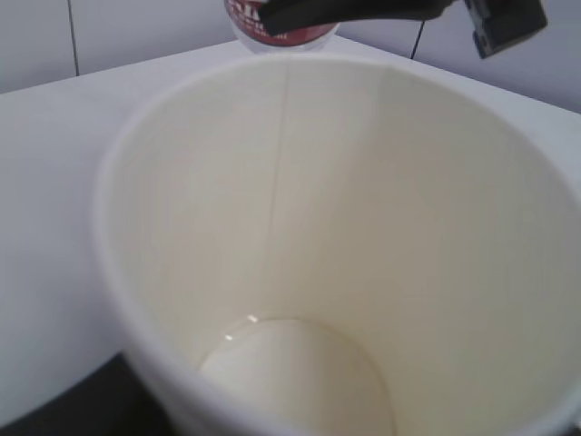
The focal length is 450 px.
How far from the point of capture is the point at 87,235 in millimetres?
227

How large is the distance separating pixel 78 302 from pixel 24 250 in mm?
44

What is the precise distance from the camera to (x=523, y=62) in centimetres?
54.0

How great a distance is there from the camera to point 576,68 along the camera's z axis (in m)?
0.515

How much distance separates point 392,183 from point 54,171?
224mm

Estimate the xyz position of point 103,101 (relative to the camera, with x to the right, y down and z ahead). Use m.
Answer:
(-0.148, -0.080, 0.355)

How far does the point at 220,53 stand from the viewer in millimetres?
499

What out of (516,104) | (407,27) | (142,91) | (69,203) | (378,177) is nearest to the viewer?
(378,177)

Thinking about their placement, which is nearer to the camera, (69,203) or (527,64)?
(69,203)

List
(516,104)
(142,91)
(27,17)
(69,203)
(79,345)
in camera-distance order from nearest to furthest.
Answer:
(79,345)
(69,203)
(27,17)
(142,91)
(516,104)

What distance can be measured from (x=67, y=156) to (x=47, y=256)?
93 mm

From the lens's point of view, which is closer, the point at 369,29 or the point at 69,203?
the point at 69,203

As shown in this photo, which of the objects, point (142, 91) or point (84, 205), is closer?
point (84, 205)

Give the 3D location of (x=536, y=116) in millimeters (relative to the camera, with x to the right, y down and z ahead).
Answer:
(269, -95, 493)

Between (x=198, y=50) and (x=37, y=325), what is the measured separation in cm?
38.4

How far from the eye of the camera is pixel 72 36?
0.377 meters

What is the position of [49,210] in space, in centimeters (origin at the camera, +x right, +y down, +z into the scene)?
(-12.8, 0.4, 23.9)

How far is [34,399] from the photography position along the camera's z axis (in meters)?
0.156

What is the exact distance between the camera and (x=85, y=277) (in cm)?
20.5

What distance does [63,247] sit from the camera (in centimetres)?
21.8

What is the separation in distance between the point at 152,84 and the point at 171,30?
0.314ft

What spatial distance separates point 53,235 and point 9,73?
193 millimetres

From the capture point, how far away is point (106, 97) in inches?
14.24
